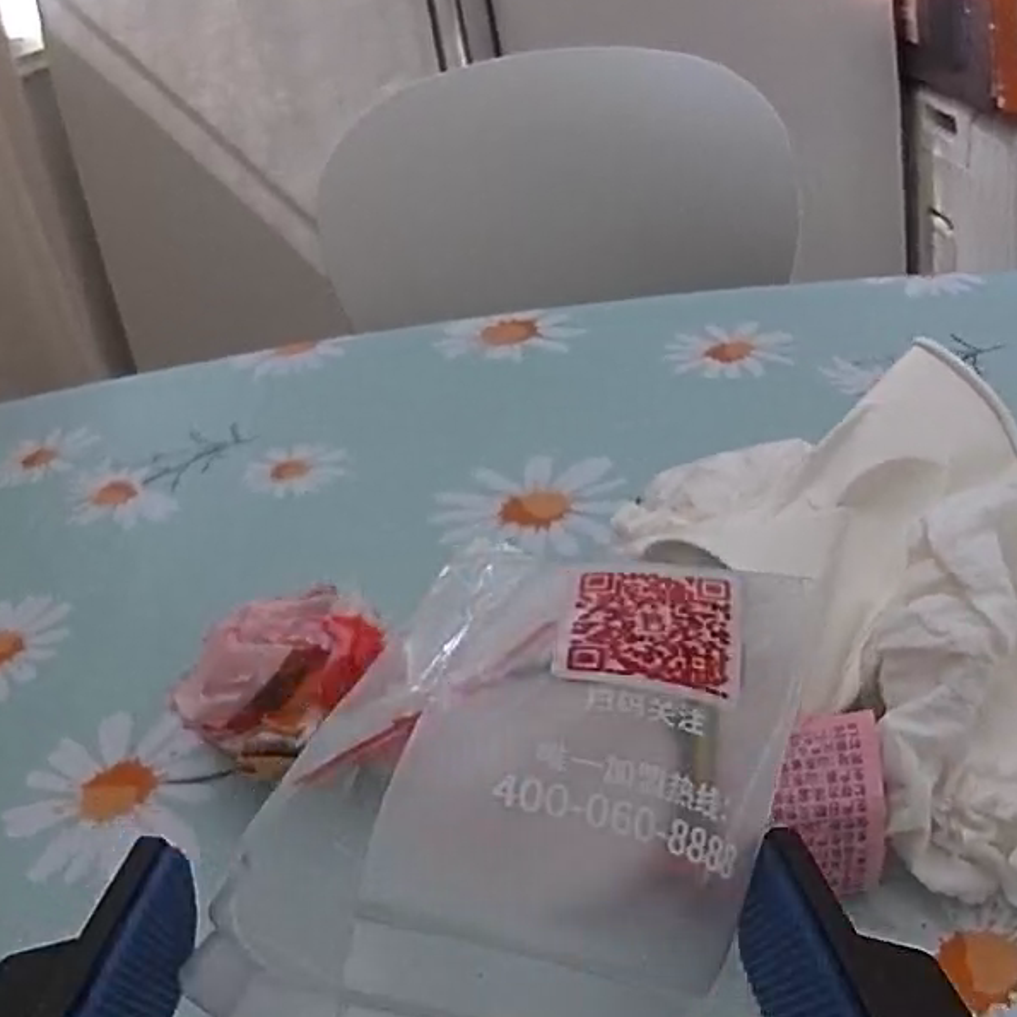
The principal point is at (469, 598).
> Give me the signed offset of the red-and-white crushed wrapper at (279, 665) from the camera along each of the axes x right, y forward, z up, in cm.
[-3.8, 23.3, -1.6]
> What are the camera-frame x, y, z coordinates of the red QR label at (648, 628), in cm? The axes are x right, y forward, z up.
[2.2, 11.7, -0.4]
